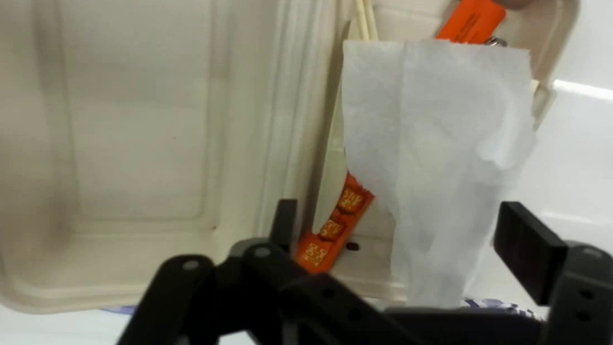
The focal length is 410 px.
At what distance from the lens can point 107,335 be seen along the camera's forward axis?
35.9cm

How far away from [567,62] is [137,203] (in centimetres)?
29.6

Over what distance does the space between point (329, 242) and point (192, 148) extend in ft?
0.372

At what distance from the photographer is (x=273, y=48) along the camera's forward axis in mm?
223

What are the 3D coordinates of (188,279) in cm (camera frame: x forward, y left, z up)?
(10.4, 3.0, -2.7)

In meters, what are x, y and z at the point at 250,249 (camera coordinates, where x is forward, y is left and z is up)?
(0.118, 0.016, -0.022)

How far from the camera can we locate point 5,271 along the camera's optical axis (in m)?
0.234

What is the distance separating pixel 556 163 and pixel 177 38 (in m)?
0.268

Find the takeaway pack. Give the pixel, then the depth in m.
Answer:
[138,102], 0.258 m

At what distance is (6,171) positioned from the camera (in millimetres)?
228

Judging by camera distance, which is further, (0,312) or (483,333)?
(0,312)

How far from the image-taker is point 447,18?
9.45 inches

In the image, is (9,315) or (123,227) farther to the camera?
(9,315)

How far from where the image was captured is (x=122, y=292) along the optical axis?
0.263m

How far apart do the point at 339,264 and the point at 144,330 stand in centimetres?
23.1

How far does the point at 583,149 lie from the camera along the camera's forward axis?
282 millimetres

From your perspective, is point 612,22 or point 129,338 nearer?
point 129,338

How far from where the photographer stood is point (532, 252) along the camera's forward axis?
132 mm

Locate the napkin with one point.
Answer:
(439, 124)
